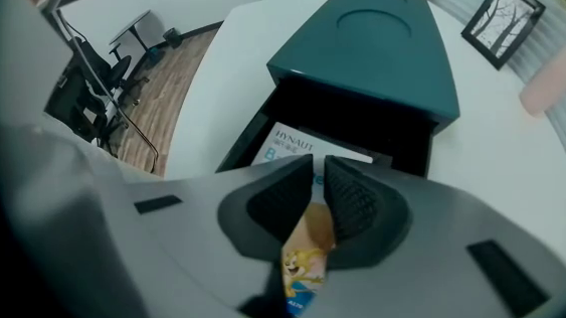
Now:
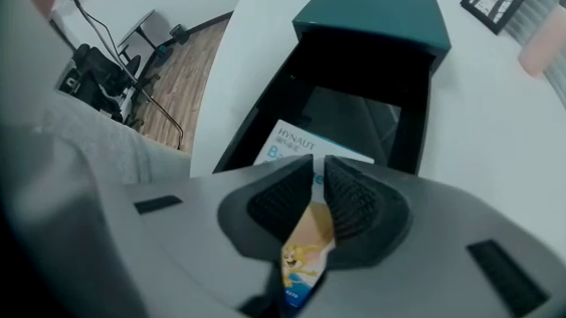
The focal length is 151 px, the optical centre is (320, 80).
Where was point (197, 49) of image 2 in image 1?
[188, 55]
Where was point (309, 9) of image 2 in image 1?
[289, 49]
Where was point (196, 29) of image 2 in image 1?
[190, 34]
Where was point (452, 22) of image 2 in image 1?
[453, 56]
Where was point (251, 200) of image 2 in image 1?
on the gripper
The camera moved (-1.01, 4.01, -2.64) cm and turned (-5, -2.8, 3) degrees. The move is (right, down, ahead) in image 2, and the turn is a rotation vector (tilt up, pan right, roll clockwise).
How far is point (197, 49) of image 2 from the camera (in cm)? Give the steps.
Match in image 1: (188, 55)
Lens distortion: too large to triangulate
Depth by eye ~ 177.7 cm
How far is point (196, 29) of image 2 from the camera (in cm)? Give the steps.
Match in image 1: (190, 34)
Lens distortion: too large to triangulate
Depth by eye ~ 205.3 cm
